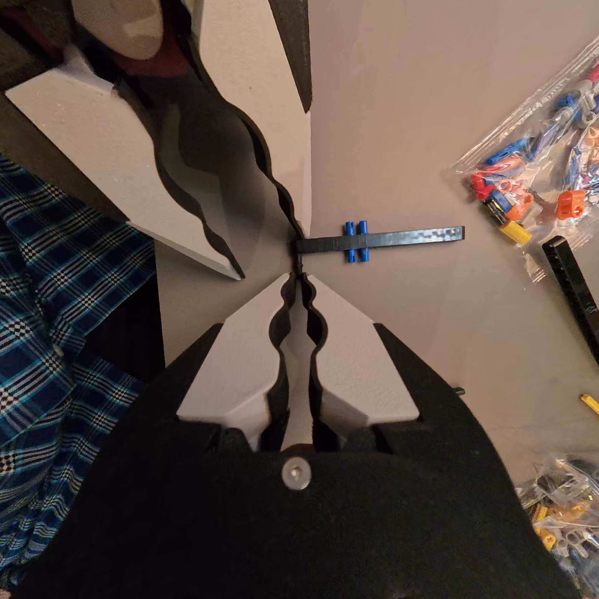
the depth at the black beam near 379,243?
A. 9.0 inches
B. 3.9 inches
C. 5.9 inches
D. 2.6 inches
C
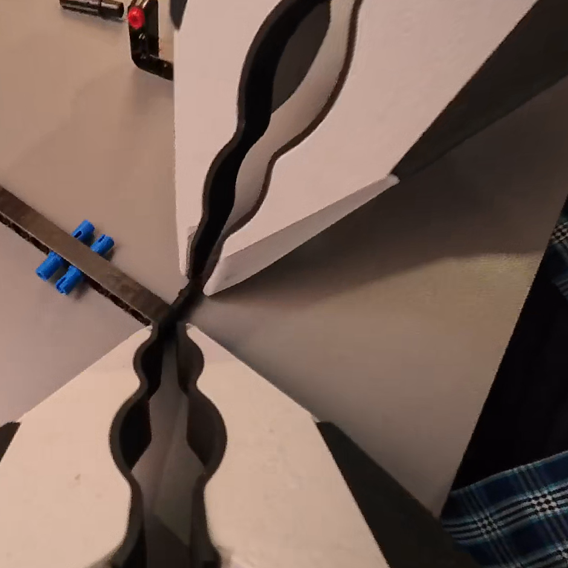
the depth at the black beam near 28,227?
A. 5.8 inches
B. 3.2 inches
A
